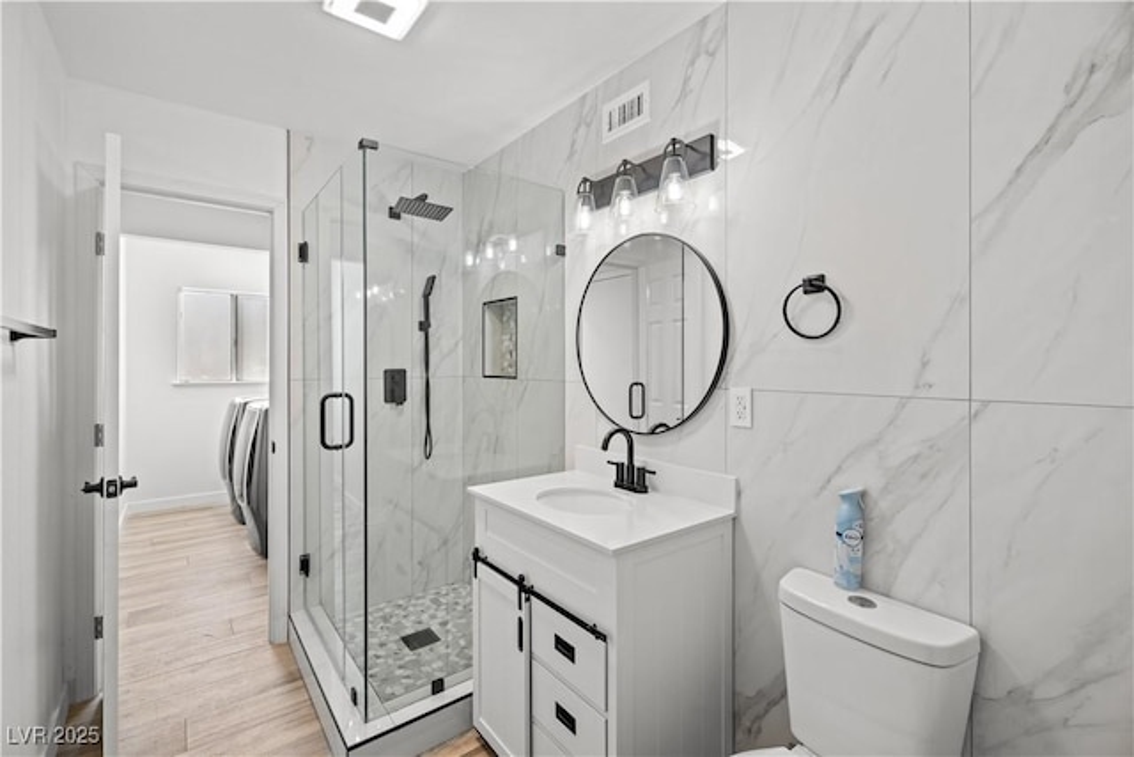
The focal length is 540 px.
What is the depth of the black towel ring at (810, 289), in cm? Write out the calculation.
Edge pixels: (812, 274), (812, 340)
Real size ≈ 17.3 cm
Apparent size = 340 - 274 = 66 px
Depth = focal length × real size / apparent size = 540 × 17.3 / 66 = 141.5 cm
